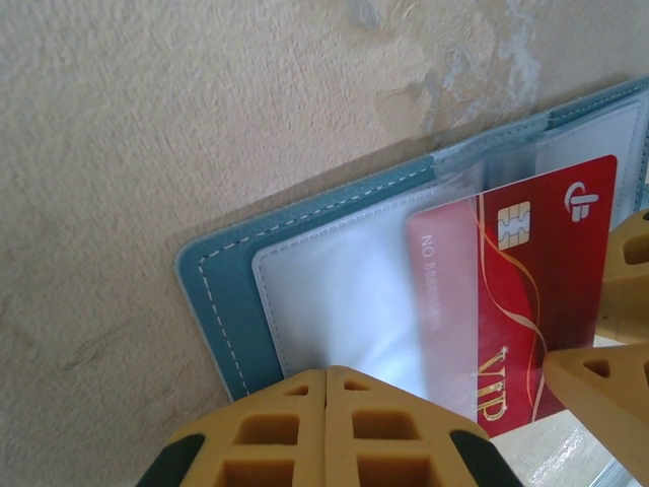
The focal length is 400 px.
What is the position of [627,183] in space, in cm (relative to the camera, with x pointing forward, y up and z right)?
(13.6, 2.0, 10.7)

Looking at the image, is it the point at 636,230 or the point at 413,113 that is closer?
the point at 413,113

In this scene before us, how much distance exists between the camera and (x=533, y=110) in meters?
0.108

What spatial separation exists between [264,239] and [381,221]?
0.027 m

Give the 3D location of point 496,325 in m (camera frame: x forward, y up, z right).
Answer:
(0.105, -0.022, 0.047)

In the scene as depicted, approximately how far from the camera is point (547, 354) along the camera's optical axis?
0.111m

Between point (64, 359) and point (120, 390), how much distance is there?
0.039 ft

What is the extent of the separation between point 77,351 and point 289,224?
4.3 centimetres

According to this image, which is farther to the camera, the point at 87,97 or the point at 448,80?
the point at 448,80

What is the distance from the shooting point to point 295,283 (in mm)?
81

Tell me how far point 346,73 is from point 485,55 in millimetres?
40

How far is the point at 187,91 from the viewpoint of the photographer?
6.2 cm

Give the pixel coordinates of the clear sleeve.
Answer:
(345, 294)

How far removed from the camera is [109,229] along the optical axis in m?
0.063

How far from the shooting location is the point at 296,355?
0.087m

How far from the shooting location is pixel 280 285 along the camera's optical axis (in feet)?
0.261

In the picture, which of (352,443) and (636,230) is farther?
(636,230)

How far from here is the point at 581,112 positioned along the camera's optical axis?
11.4 cm
